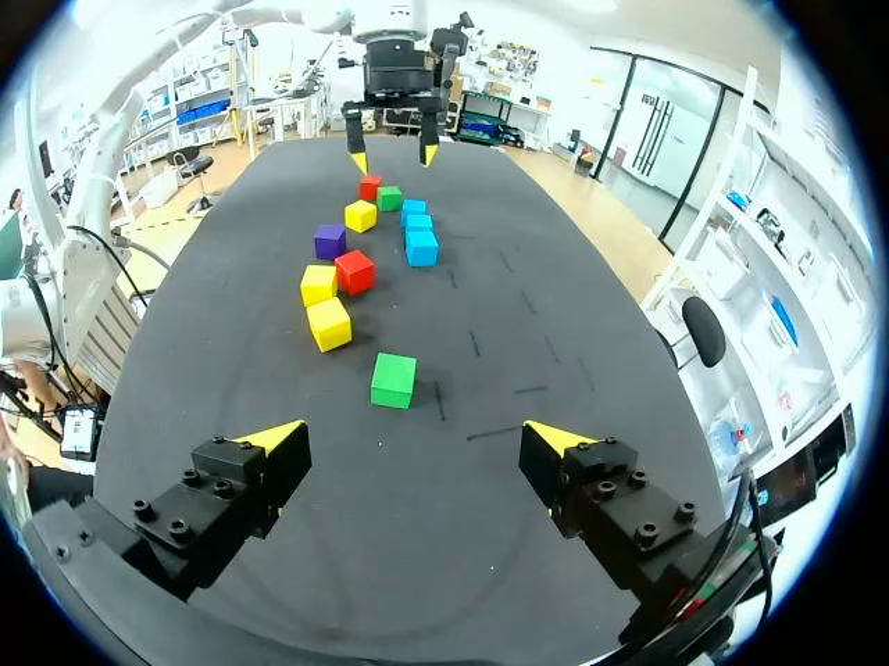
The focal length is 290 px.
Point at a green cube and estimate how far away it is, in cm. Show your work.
Position in the image: (393, 371)
Endpoints: (389, 407), (397, 355)
Size in pixels = sqrt((397 - 389)^2 + (407 - 355)^2) = 53 px
Physical size: about 4.1 cm
Depth = focal length * physical size / size in pixels = 290 * 4.1 / 53 = 22.4 cm
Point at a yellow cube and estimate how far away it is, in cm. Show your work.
Position in the image: (328, 318)
Endpoints: (321, 303), (338, 345)
Size in pixels = sqrt((338 - 321)^2 + (345 - 303)^2) = 45 px
Physical size: about 3.9 cm
Depth = focal length * physical size / size in pixels = 290 * 3.9 / 45 = 25.1 cm
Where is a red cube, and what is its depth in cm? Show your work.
Position in the image: (356, 271)
Endpoints: (348, 252), (363, 290)
Size in pixels = sqrt((363 - 348)^2 + (290 - 252)^2) = 41 px
Physical size: about 4.2 cm
Depth = focal length * physical size / size in pixels = 290 * 4.2 / 41 = 29.7 cm
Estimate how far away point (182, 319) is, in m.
0.242
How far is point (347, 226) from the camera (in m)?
0.377
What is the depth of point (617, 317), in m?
0.339
